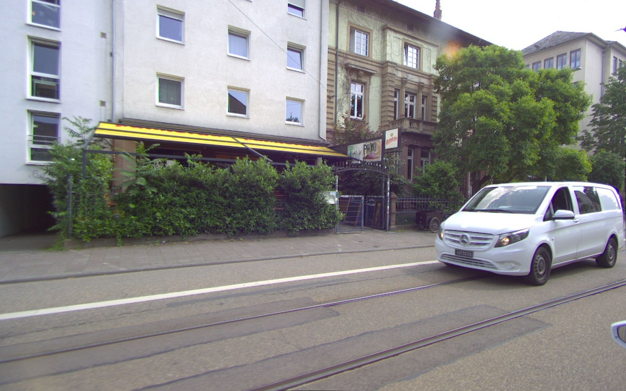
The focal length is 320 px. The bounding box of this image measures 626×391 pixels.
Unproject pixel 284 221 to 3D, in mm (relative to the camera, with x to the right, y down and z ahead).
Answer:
(-1084, 775, 11209)

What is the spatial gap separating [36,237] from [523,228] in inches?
631

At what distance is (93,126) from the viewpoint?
436 inches

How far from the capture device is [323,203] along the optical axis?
39.0ft

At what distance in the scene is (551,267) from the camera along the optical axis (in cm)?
614

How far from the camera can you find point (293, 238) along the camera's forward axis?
10.5 metres

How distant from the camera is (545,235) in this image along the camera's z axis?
19.4ft

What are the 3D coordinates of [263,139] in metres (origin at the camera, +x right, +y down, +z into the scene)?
(-2.55, -2.75, 15.80)

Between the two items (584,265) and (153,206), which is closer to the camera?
(584,265)

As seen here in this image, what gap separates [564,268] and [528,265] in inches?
67.7

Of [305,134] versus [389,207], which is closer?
[389,207]

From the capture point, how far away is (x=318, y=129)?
18.5 meters

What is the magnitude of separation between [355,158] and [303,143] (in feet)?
10.6

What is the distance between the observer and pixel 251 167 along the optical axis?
417 inches

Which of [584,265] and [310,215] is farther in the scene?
[310,215]

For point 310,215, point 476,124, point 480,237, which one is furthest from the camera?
point 476,124

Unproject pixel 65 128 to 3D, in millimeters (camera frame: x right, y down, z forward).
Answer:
(-9900, -2659, 12727)

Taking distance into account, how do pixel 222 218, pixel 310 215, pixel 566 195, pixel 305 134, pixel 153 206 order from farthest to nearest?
pixel 305 134, pixel 310 215, pixel 222 218, pixel 153 206, pixel 566 195

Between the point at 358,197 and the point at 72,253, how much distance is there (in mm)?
10539

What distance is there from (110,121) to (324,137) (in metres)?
10.6

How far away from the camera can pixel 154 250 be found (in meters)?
8.19

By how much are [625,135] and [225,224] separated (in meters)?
40.5

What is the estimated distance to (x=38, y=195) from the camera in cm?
1869
